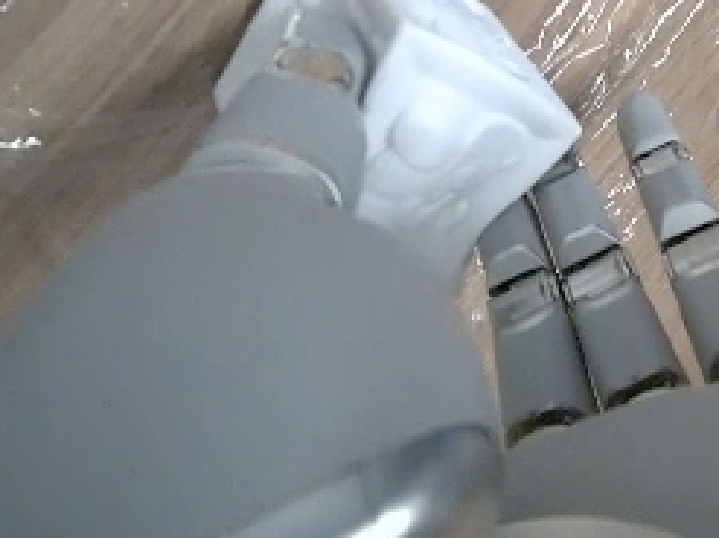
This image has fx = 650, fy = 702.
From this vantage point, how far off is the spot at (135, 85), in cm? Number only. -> 17.0
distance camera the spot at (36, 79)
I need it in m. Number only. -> 0.164
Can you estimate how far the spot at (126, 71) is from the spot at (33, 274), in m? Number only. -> 0.051
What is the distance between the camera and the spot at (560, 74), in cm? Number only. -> 20.6
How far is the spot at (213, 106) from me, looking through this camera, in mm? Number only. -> 177
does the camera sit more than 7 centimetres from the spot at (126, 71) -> yes
